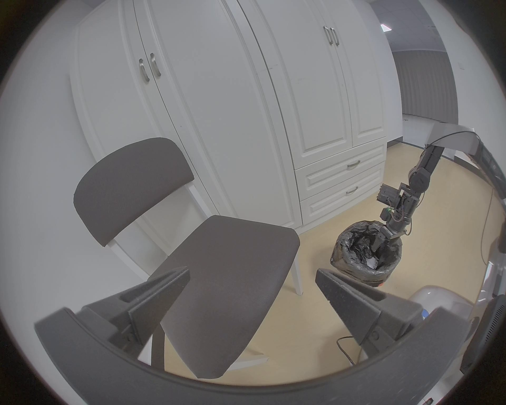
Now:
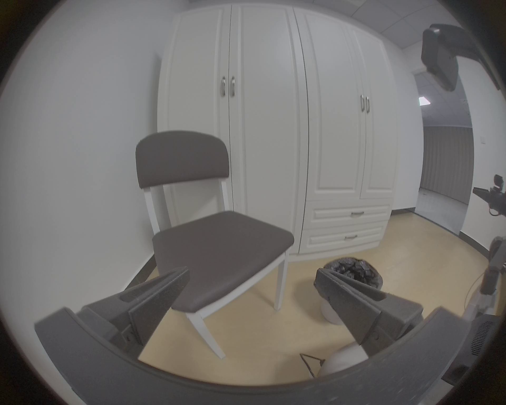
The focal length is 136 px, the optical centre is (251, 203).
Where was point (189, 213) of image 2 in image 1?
[171, 232]
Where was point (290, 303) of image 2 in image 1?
[311, 283]
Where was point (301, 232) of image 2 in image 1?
[300, 204]
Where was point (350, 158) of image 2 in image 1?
[332, 104]
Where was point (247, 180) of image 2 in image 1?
[218, 171]
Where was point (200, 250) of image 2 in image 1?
[194, 297]
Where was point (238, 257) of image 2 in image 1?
[240, 296]
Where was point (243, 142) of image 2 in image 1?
[194, 128]
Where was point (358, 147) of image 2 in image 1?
[337, 88]
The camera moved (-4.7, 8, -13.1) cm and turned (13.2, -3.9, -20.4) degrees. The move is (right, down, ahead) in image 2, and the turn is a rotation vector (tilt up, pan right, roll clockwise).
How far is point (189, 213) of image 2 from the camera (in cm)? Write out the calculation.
Match in image 1: (171, 232)
Lens distortion: too large to triangulate
Depth ≈ 72.8 cm
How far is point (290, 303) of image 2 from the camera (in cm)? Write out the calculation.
Match in image 1: (311, 283)
Lens distortion: too large to triangulate
Depth ≈ 57.7 cm
